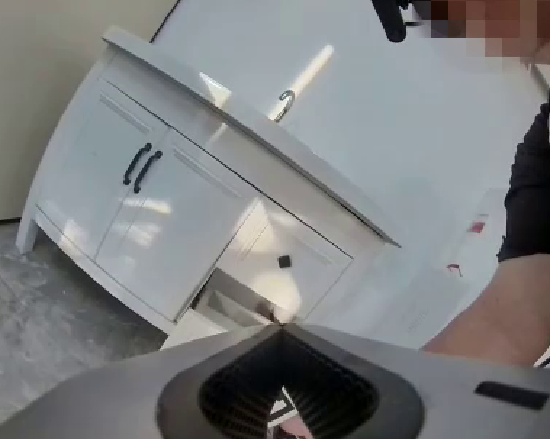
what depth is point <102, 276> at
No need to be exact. 557 millimetres
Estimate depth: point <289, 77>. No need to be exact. 940 millimetres
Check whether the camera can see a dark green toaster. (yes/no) no
